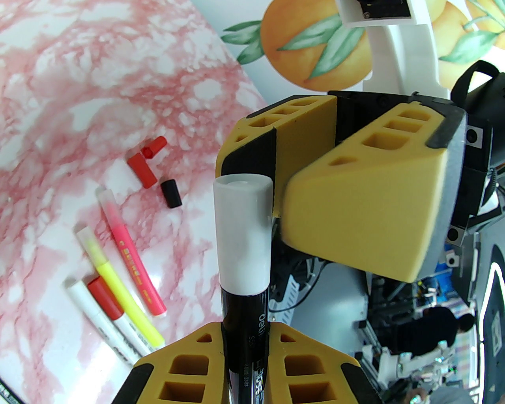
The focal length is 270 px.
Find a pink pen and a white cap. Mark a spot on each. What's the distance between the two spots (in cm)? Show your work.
Pink pen: pixel (123, 240), depth ≈ 22.4 cm
White cap: pixel (242, 197), depth ≈ 6.1 cm
Difference in the image plane ≈ 11.6 cm
Depth difference = 22.4 - 6.1 = 16.3 cm
Straight-line distance = sqrt(difference in the image plane^2 + depth difference^2) = sqrt(11.6^2 + 16.3^2) = 20.0 cm
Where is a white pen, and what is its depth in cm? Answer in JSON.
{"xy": [79, 293], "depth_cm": 17.4}
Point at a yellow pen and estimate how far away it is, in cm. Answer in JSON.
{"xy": [86, 236], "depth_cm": 19.9}
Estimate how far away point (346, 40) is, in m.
0.46
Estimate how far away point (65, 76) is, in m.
0.21
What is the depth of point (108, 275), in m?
0.20
